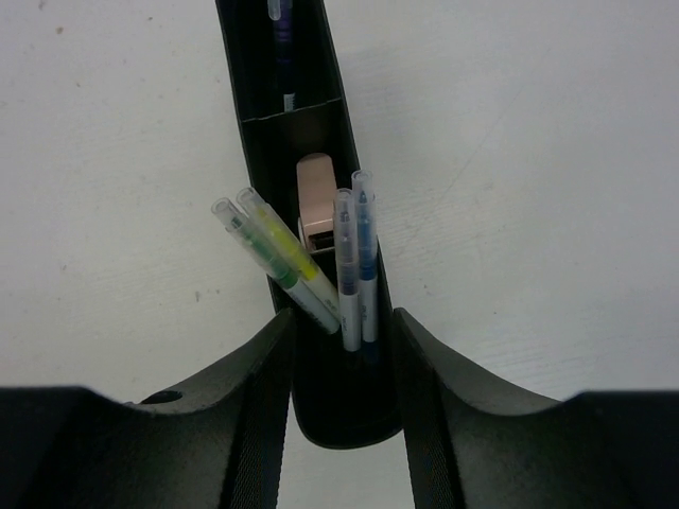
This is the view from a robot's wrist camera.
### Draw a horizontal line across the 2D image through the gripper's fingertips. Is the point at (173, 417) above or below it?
Below.

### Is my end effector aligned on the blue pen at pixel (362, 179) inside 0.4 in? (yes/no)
No.

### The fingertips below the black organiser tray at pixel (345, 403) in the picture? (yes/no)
No.

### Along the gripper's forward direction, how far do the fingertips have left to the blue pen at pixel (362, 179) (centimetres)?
4.2

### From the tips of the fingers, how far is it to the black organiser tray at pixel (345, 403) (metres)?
0.072

